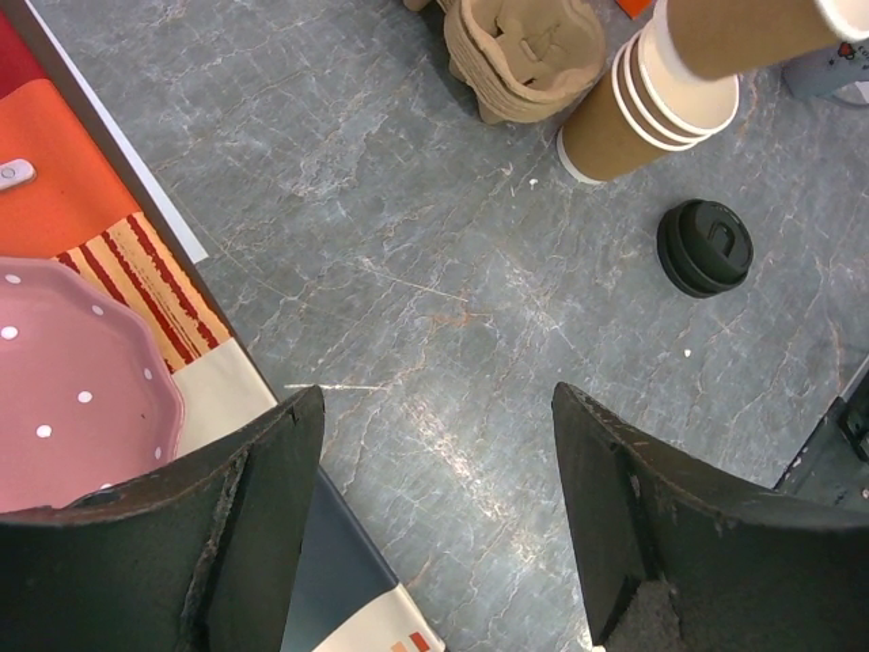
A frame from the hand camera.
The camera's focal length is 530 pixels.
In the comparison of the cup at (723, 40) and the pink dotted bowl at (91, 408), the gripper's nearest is the pink dotted bowl.
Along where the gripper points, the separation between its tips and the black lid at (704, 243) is 10.4 in.
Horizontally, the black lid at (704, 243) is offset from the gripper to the right.
